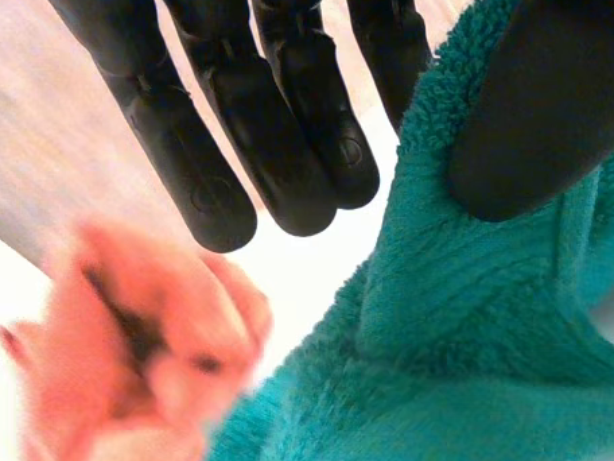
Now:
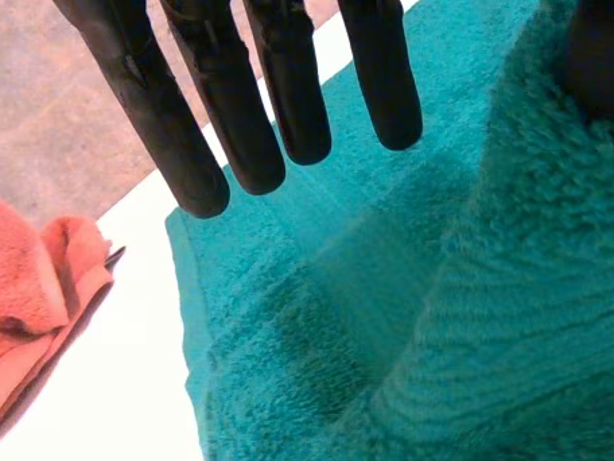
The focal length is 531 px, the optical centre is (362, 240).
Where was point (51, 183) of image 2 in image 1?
[183, 222]
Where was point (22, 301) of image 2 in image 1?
[218, 339]
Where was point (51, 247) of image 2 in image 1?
hidden
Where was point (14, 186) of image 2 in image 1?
[151, 226]
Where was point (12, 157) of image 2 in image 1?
[151, 199]
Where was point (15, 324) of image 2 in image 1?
[210, 359]
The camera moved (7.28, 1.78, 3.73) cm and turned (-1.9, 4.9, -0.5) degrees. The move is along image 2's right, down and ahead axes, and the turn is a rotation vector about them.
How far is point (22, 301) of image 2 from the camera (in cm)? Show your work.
In image 1: (218, 339)
Lens distortion: small
With the camera's turn undone = (218, 339) rotated by (1.9, -4.9, 0.5) degrees = (168, 322)
Parallax in x = 168 - 22 = 146 px
Pixels from centre = 168 - 362 = -194 px
Depth = (focal length × move right - pixels from centre × move ahead) / parallax = (531 × 7.28 - (-194) × 3.73) / 146 = (3865.68 - (-723.62)) / 146 = 4589.3 / 146 = 31.4 cm
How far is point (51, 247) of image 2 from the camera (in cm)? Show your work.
In image 1: hidden, so can't triangulate
Depth by eye ≈ 45.8 cm
